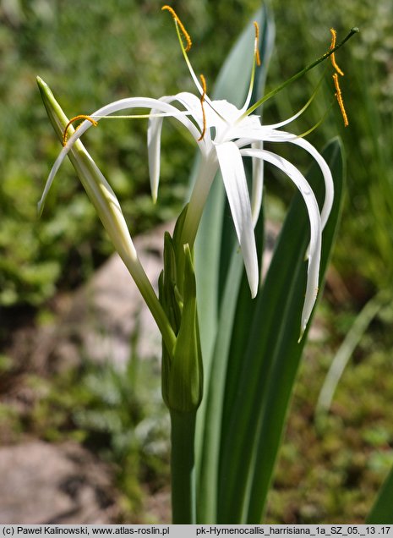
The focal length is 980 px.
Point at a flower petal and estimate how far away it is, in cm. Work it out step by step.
Location: (313, 225)
Edges: (282, 157), (302, 332)
Span in pixels = √((302 − 282)² + (332 − 157)²) = 176 px
Real span ≈ 7.8 cm
Depth = focal length × real span / span in pixels = 980 × 7.8 / 176 = 43.4 cm
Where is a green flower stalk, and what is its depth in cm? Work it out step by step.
Location: (106, 211)
Edges: (37, 79), (174, 343)
Span in pixels = √((174 − 37)² + (343 − 79)²) = 297 px
Real span ≈ 13.9 cm
Depth = focal length × real span / span in pixels = 980 × 13.9 / 297 = 45.9 cm
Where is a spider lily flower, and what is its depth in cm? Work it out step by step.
Location: (227, 158)
Edges: (131, 97), (319, 242)
Span in pixels = √((319 − 131)² + (242 − 97)²) = 237 px
Real span ≈ 10.8 cm
Depth = focal length × real span / span in pixels = 980 × 10.8 / 237 = 44.7 cm
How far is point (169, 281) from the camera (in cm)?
46.4
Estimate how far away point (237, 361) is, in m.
0.578
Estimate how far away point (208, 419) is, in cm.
56.3
